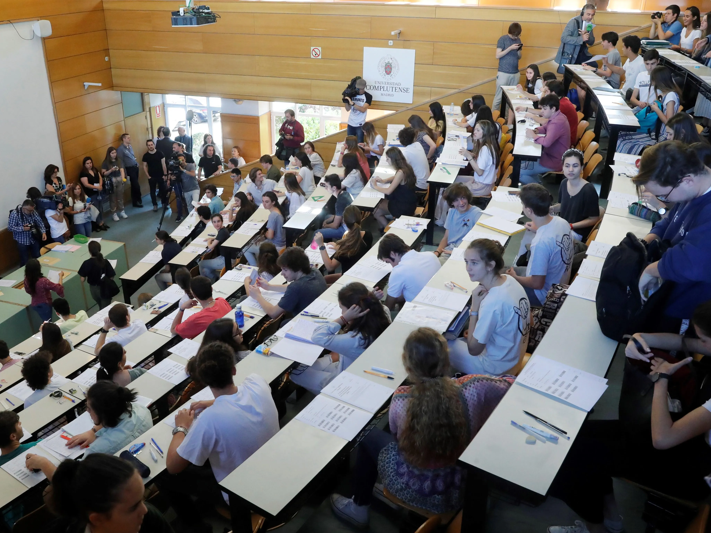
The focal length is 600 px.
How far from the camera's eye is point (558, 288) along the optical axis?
399cm

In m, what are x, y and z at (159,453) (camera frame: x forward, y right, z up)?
(3.30, -1.09, -1.04)

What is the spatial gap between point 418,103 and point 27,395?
8.50 metres

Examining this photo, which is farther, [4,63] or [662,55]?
[4,63]

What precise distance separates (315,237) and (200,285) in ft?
5.06

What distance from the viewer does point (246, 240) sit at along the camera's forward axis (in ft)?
25.6

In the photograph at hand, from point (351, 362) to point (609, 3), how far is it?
29.8 feet

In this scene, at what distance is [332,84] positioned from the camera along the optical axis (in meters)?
11.6

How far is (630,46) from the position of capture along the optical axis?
7.47m

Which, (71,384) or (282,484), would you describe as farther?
(71,384)

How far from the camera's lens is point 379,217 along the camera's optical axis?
24.5 ft

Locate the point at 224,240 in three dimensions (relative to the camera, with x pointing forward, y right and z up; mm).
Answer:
(8033, -1760, 351)

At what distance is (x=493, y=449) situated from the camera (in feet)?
8.50

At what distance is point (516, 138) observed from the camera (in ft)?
23.8

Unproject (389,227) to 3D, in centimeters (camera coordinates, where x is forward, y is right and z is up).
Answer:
(633, 35, 41)

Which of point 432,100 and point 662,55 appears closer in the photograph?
point 662,55

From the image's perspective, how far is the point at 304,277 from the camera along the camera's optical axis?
4.95 meters

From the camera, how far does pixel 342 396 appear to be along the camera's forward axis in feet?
10.8

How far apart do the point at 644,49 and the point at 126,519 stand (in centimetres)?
896

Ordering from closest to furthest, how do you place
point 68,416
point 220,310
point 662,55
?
point 68,416 → point 220,310 → point 662,55

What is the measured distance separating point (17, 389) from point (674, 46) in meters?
9.19

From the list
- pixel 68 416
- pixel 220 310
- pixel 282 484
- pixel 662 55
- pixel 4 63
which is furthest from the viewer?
pixel 4 63

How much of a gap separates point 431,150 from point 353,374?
17.9 feet
